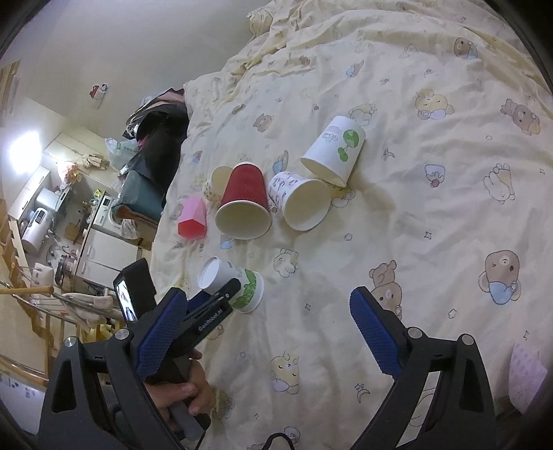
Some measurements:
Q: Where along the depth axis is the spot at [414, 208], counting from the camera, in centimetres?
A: About 18.9 cm
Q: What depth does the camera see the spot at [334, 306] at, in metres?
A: About 0.218 m
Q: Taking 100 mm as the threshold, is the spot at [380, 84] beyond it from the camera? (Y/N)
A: Y
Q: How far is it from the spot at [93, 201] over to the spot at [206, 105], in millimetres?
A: About 2730 mm
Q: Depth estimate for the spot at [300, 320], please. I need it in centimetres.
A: About 24.0 cm
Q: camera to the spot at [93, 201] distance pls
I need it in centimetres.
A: About 232.9 cm
